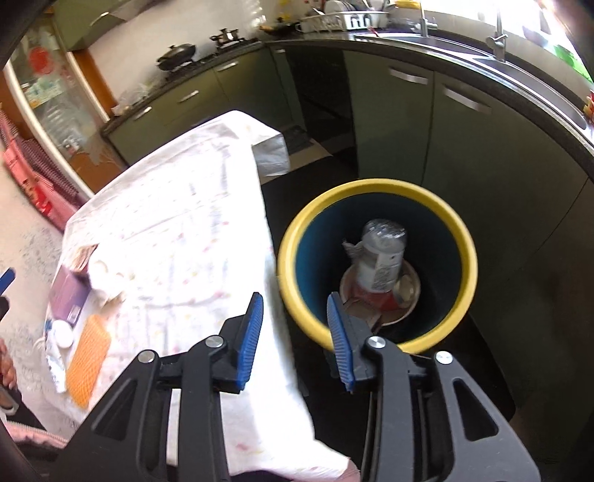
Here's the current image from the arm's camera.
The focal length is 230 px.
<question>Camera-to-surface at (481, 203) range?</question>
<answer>Relative to the camera, the surface at (481, 203) sits at a depth of 16.3in.</answer>
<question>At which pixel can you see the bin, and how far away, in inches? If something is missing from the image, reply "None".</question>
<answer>(377, 187), 11.4in</answer>
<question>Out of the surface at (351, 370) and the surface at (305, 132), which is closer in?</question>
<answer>From the camera's viewpoint, the closer of the surface at (351, 370) and the surface at (305, 132) is the surface at (351, 370).</answer>
